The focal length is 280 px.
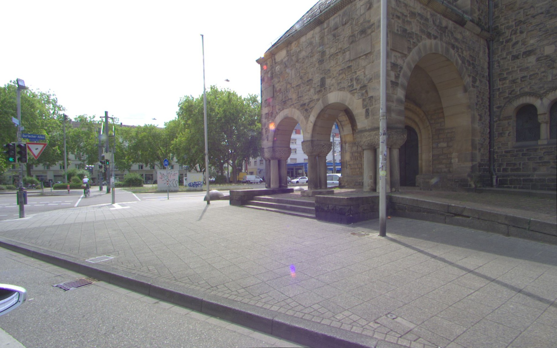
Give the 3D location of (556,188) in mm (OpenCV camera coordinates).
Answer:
(10027, 299, 10286)

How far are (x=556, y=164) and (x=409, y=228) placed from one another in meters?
8.13

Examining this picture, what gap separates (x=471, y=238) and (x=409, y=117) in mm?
9279

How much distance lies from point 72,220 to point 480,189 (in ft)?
48.9

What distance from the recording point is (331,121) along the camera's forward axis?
36.2 feet

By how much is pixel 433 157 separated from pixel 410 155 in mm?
1924

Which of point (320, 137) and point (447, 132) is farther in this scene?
point (447, 132)

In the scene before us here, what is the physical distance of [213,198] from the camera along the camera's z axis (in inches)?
664

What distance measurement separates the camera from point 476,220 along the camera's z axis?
6.14m

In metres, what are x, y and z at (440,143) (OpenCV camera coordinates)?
(6.87, -1.48, 12.10)

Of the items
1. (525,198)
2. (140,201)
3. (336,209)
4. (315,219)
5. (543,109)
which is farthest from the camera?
(140,201)

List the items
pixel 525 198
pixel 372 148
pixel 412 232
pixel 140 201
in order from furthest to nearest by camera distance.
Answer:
pixel 140 201
pixel 525 198
pixel 372 148
pixel 412 232

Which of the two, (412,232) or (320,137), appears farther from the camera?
(320,137)

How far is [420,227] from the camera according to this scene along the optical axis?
6647mm

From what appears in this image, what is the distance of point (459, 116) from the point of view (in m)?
11.4

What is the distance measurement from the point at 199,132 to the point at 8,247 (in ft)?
169

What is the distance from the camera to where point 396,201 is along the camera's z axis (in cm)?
795

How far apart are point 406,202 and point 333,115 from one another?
4.51 metres

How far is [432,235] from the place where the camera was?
5.89m

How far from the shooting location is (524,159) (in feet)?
36.5

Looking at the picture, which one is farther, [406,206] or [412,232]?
[406,206]

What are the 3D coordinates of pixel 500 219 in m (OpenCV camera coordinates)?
(4.42, 0.78, 5.68)

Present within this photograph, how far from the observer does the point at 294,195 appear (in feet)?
38.7
